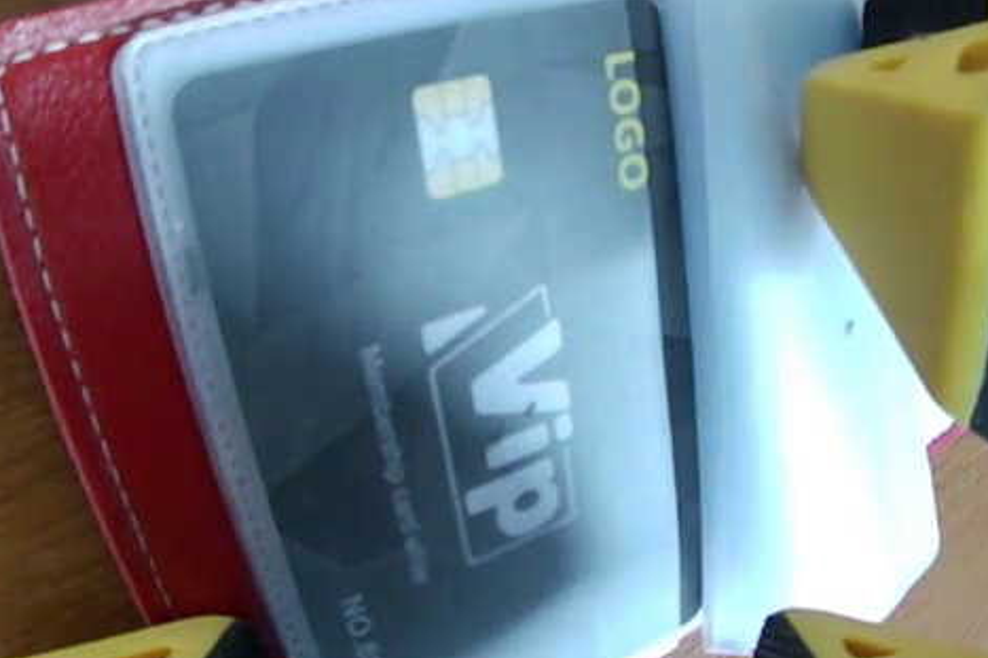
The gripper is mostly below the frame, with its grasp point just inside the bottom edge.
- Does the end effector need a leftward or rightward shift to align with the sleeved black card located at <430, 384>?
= left
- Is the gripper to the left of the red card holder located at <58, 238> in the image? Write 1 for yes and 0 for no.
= 0
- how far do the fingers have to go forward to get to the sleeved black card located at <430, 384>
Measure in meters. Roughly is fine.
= 0.01
